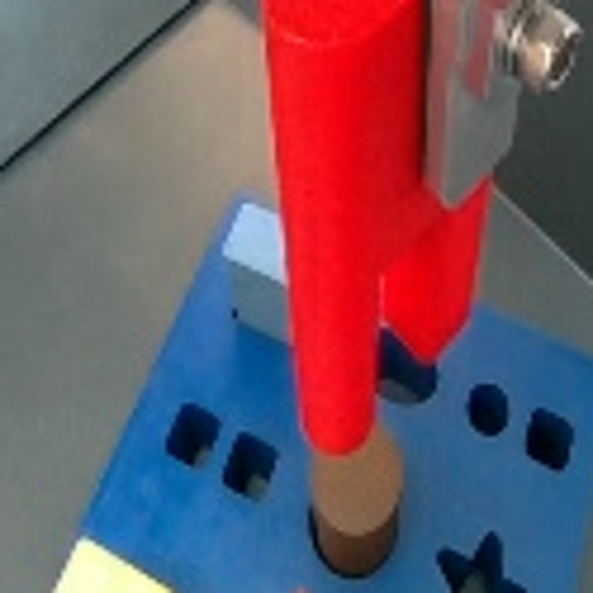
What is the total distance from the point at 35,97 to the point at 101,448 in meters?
0.198

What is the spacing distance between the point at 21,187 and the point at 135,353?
0.424 feet

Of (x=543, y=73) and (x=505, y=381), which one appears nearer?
(x=543, y=73)

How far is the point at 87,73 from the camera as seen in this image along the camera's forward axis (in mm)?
538

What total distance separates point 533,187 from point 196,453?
0.245 meters

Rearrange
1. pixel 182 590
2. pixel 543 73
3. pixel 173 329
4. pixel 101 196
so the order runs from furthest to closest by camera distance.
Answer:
1. pixel 101 196
2. pixel 173 329
3. pixel 182 590
4. pixel 543 73

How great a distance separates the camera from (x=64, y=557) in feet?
1.381

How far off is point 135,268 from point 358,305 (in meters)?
0.354

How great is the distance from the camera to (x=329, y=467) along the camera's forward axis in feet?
1.063

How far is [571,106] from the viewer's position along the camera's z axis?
42.6 centimetres

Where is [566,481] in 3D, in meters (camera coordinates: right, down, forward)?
(0.136, 0.070, 0.364)

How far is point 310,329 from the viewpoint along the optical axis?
0.520ft

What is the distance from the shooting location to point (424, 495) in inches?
14.44

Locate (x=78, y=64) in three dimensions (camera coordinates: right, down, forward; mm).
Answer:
(-152, -123, 535)

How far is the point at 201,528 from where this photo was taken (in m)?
0.370

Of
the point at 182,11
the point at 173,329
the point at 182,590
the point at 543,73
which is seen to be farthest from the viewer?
the point at 182,11

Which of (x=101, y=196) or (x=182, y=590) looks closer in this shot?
(x=182, y=590)

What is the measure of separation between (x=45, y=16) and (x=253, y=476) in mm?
287

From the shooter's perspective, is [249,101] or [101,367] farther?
[249,101]

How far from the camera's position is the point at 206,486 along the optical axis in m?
0.377

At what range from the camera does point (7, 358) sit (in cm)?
46.8

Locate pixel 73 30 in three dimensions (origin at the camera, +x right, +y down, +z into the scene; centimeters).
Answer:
(-15.5, -14.0, 53.2)

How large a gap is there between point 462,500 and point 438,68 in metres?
0.271
